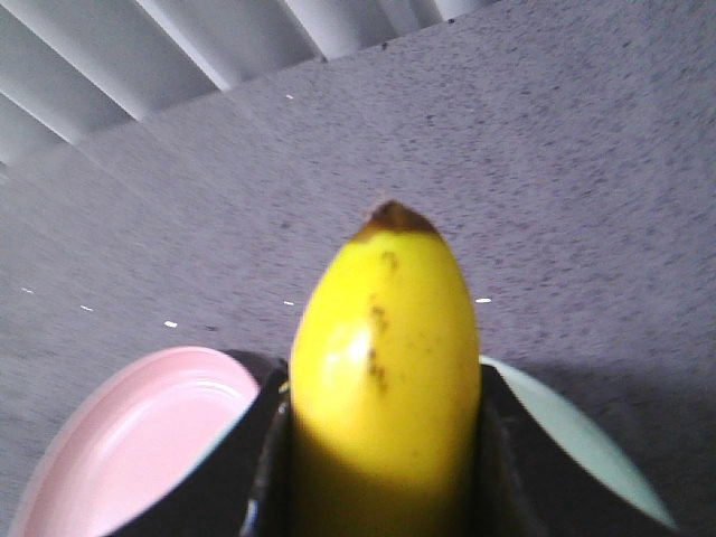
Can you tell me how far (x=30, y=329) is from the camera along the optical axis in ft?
1.784

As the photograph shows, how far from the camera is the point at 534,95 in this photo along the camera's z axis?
37.6 centimetres

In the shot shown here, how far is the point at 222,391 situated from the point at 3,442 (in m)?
0.248

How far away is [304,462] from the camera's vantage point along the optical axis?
0.079 meters

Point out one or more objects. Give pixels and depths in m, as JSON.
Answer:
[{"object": "banana", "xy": [386, 337], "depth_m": 0.083}]

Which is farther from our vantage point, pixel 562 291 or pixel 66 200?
pixel 66 200

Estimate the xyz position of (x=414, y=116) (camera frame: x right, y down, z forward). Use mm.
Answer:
(41, -109, 428)

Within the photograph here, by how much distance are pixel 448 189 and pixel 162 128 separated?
1.338 feet

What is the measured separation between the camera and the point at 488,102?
396 millimetres

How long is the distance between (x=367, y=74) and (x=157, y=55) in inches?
10.00

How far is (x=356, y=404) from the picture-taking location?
81 millimetres

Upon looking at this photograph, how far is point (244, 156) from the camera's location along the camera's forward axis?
519mm

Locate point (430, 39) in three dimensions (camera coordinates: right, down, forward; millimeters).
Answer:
(58, -186, 471)

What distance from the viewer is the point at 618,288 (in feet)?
0.911

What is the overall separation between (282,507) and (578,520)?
3.5cm

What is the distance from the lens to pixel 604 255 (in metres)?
0.290

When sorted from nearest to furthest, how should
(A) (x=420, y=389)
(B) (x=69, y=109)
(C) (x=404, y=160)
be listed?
(A) (x=420, y=389) → (C) (x=404, y=160) → (B) (x=69, y=109)

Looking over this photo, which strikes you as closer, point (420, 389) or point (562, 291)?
point (420, 389)
